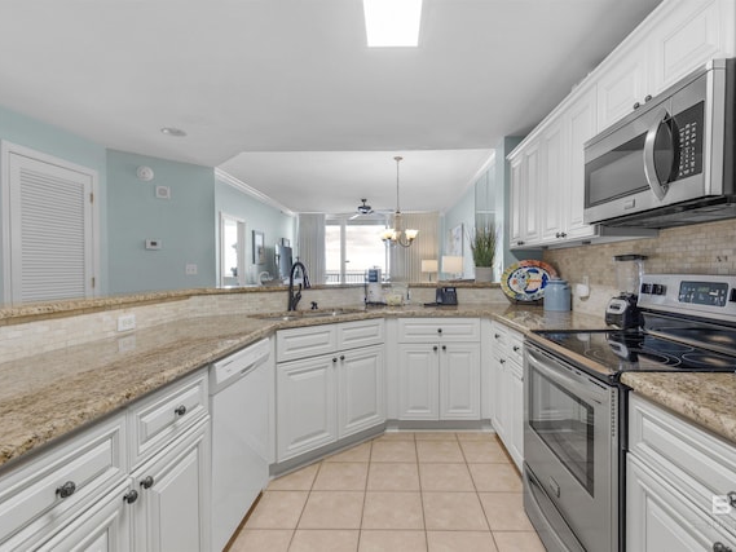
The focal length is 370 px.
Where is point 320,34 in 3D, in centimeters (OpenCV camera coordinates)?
(-24, -122, 189)

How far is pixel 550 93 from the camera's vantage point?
7.96 feet

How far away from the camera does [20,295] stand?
3110 mm

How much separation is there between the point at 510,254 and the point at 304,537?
2.51m

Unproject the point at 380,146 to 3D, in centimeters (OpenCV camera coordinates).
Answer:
(13, -122, 349)

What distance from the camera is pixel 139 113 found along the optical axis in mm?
2925

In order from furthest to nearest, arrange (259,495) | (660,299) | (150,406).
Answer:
1. (259,495)
2. (660,299)
3. (150,406)

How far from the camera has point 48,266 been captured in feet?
10.9

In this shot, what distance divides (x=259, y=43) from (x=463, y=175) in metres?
3.95

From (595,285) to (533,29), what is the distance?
5.08 feet

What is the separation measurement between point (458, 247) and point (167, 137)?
17.0 ft

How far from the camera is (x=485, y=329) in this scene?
2641 millimetres

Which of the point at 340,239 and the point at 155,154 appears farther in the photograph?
the point at 340,239

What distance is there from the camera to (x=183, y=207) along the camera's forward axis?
437cm

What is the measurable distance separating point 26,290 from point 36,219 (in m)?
0.60

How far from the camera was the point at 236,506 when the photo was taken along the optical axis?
167 cm

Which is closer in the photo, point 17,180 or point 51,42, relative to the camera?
point 51,42

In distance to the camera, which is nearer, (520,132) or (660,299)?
(660,299)

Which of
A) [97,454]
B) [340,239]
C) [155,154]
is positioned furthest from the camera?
[340,239]

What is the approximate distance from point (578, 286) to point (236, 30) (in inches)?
101

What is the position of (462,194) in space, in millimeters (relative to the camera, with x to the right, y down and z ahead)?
(1734, -1482, 6677)

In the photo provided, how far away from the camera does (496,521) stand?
1766mm

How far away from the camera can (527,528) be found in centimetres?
172
